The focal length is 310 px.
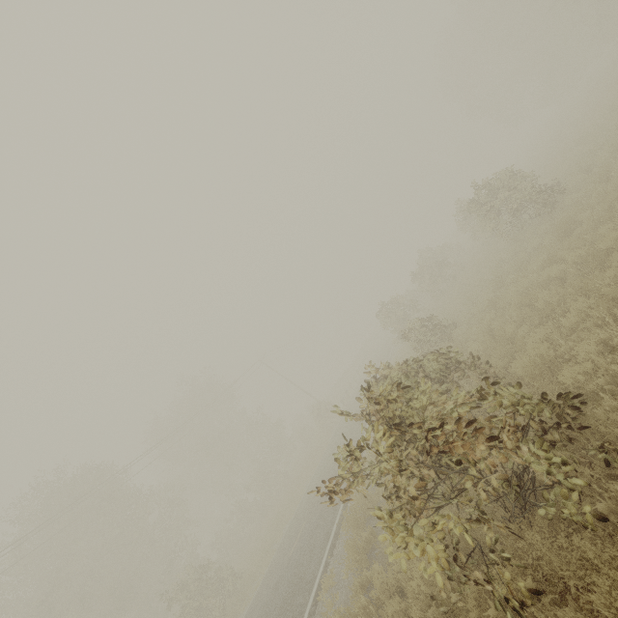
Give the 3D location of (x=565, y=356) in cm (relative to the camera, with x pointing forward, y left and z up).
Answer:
(629, -521, -97)

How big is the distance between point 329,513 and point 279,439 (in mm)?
27014

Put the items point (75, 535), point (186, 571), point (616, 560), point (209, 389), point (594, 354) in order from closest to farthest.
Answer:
point (616, 560), point (594, 354), point (186, 571), point (75, 535), point (209, 389)

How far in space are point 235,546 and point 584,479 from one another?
103ft

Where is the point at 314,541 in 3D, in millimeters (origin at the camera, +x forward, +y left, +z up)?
(11727, -202, -8813)

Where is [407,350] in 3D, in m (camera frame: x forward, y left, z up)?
(22.41, -7.11, -2.98)

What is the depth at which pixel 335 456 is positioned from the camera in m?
5.21

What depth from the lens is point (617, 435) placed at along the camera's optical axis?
4.10 meters

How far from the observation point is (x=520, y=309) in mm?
9555

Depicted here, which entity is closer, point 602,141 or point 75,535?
point 602,141

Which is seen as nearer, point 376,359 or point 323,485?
point 323,485

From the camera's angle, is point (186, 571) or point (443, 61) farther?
point (443, 61)

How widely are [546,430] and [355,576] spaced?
671 centimetres

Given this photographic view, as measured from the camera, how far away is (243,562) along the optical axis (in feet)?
72.3

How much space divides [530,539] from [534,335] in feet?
16.3

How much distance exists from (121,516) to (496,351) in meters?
26.7

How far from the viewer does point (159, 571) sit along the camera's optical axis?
84.9 ft

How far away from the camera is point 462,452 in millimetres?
3615

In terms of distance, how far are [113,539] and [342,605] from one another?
83.3ft

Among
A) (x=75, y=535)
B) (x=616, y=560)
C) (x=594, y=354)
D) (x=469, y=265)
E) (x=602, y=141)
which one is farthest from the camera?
(x=75, y=535)
